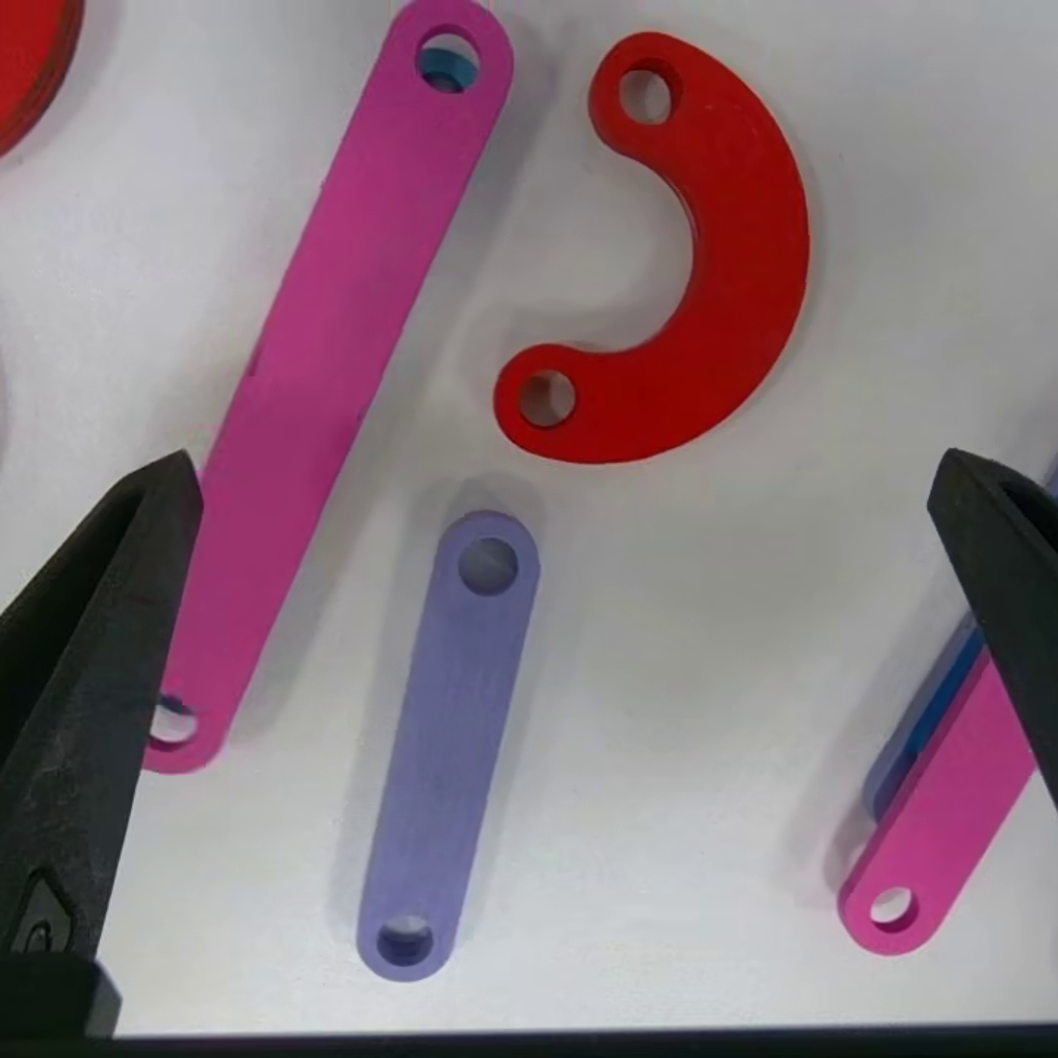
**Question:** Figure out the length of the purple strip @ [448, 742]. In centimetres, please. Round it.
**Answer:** approx. 9cm

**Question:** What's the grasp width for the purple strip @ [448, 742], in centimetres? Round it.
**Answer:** approx. 2cm

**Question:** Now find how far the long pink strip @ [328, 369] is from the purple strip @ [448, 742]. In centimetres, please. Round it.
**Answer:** approx. 7cm

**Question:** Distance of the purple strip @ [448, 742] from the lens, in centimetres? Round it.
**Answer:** approx. 16cm

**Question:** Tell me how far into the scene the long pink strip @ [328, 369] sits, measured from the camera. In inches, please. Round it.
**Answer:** approx. 6in

